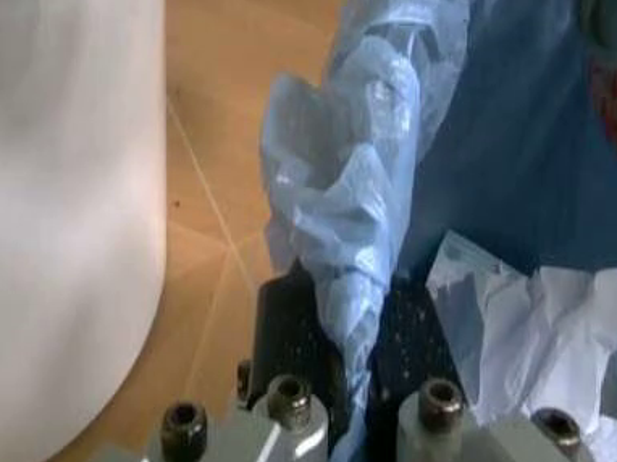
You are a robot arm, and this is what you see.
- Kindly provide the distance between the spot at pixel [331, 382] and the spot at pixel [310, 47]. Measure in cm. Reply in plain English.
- approx 61.7 centimetres
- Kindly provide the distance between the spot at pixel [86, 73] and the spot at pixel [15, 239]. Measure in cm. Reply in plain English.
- approx 7.2 centimetres
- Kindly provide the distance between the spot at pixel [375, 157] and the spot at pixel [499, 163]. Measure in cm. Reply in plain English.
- approx 14.2 centimetres
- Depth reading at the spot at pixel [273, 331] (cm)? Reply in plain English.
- About 10.4 centimetres.
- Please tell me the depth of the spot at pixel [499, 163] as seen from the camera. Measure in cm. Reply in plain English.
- 22.0 centimetres, roughly.
